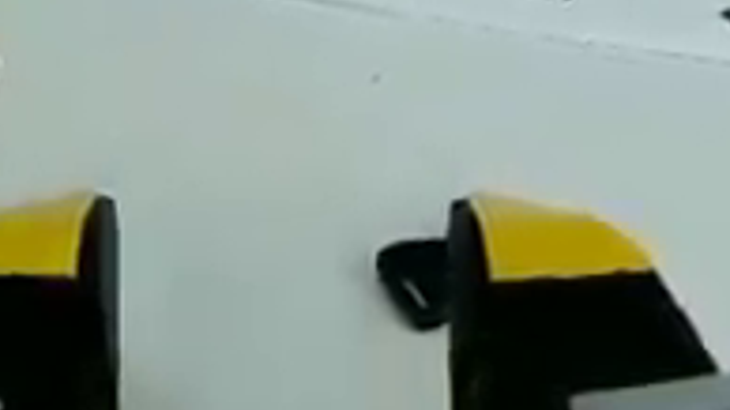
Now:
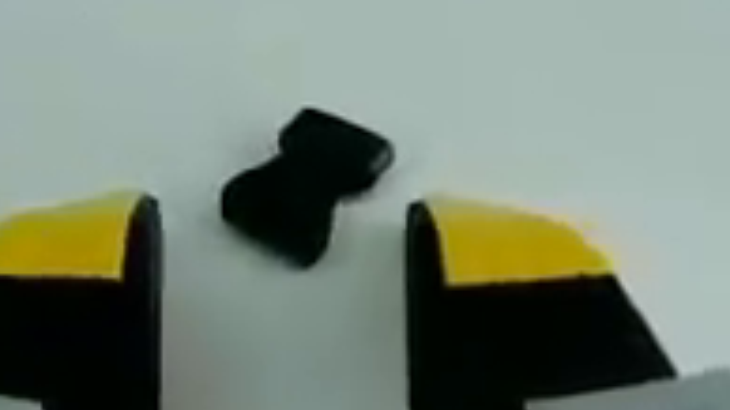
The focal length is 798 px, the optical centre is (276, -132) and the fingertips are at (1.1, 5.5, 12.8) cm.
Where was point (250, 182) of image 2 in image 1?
[405, 251]
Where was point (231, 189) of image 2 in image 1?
[385, 256]
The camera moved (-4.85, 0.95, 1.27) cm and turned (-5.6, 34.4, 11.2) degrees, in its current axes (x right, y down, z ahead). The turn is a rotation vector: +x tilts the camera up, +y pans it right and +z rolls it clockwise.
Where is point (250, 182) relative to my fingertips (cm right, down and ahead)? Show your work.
In image 1: (405, 251)
Lens distortion: too large to triangulate
Depth ≈ 13.6 cm
Right of the camera ≈ -0.5 cm
Down from the camera ≈ 5.7 cm
From the fingertips = (right, down, depth) - fingertips = (-0.5, 5.7, 13.6) - (1.1, 5.5, 12.8) = (-1.6, 0.2, 0.8) cm
Between the fingers? maybe
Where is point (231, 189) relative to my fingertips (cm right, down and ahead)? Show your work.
In image 1: (385, 256)
Lens distortion: noticeable, but triangulation still works here
Corrected for the turn = (385, 256) rotated by (5.6, -34.4, -11.2) degrees = (-41, 207)
Parallax in x = -41 - 231 = -272 px
Pixels from centre = -41 - 276 = -317 px
Depth = (focal length · move right - pixels from centre · move ahead) / parallax = (798 · (-4.85) - (-317) · 1.27) / (-272) = (-3870.3 - (-402.59)) / (-272) = -3467.71 / (-272) = 12.7 cm
Right of the camera ≈ -0.8 cm
Down from the camera ≈ 5.5 cm
From the fingertips = (right, down, depth) - fingertips = (-0.8, 5.5, 12.7) - (1.1, 5.5, 12.8) = (-1.9, 0.0, -0.1) cm
Between the fingers? yes
